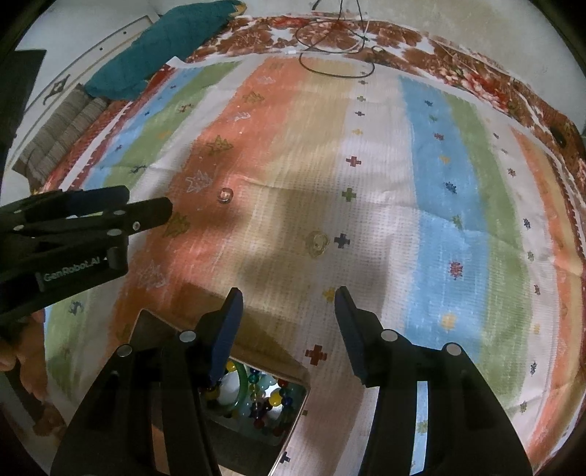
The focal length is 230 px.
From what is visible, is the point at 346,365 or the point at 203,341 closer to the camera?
the point at 203,341

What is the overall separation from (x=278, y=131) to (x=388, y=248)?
0.219m

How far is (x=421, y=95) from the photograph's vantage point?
33.8 cm

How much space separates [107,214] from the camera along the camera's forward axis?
0.083m

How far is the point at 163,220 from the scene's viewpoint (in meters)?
0.129

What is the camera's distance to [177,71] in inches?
18.03

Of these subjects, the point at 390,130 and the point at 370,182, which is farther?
the point at 390,130

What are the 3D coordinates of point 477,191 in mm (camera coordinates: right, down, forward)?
(267, -69, 238)

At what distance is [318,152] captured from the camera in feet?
0.906

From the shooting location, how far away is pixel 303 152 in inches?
10.93

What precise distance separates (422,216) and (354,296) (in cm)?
12.1

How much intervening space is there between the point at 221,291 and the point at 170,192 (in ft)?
0.506

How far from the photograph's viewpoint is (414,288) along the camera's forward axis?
0.196 metres

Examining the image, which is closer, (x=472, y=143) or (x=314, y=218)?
(x=314, y=218)

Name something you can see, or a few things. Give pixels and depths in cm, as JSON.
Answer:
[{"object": "jewelry box", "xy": [257, 395], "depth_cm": 16.1}]

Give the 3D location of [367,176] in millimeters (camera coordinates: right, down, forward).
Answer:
(91, -77, 254)

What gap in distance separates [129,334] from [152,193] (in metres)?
0.187

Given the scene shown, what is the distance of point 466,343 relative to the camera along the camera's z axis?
0.167m
